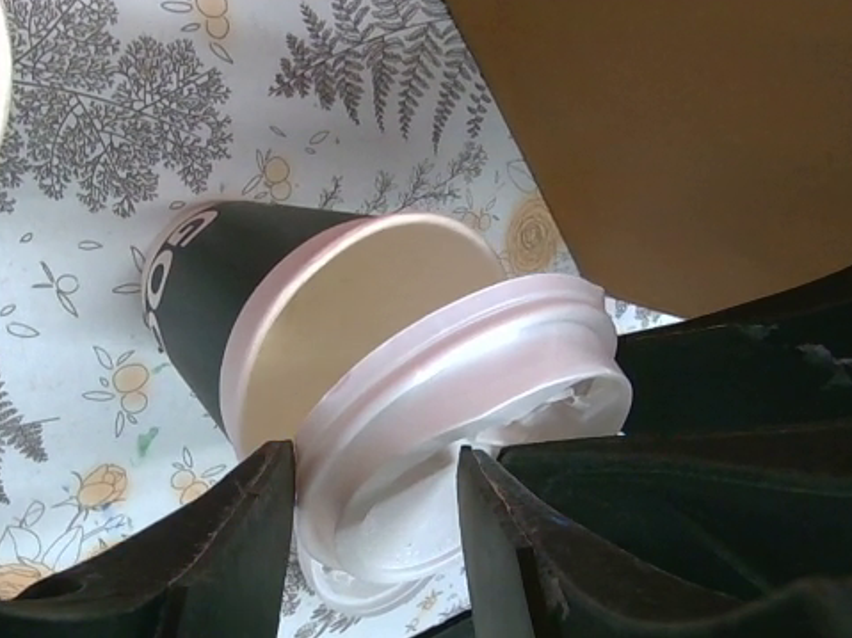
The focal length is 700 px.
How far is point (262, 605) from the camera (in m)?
0.11
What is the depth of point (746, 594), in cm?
14.5
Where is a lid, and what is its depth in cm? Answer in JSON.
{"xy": [509, 366], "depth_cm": 13.7}
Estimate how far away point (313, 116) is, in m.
0.26
